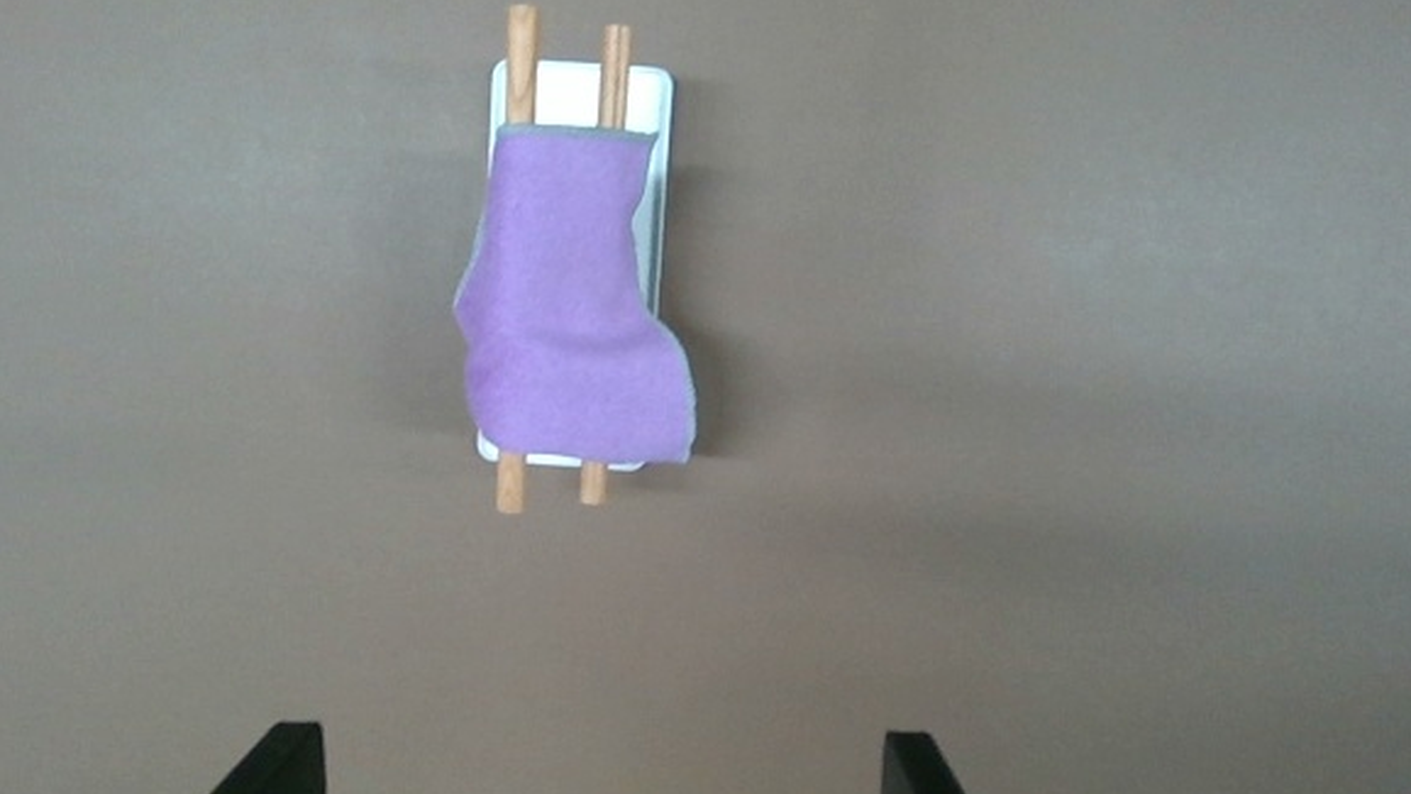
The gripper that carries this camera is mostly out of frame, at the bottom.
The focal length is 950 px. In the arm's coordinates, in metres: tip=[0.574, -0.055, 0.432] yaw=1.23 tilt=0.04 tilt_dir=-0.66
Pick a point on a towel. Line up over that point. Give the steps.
Towel: pixel (574, 372)
Where the gripper would land: (659, 438)
Offset right in the image ≈ -0.038 m
Offset up in the image ≈ 0.051 m
Image right, in the arm's axes = (cos(yaw), sin(yaw)) = (cos(1.23), sin(1.23)) = (0.334, 0.942)
Image up, in the arm's axes = (-sin(yaw), cos(yaw)) = (-0.942, 0.334)
Move = offset right · image right + offset up · image up = -0.038 · (0.334, 0.942) + 0.051 · (-0.942, 0.334) = (-0.061, -0.019) m
Target = tip + move = (0.574, -0.055) + (-0.061, -0.019) = (0.513, -0.074) m
Distance to move = √((-0.061)² + (-0.019)²) = 0.064 m
Lined up to begin with (within 0.02 m)? 0.064 ≥ 0.02, so no
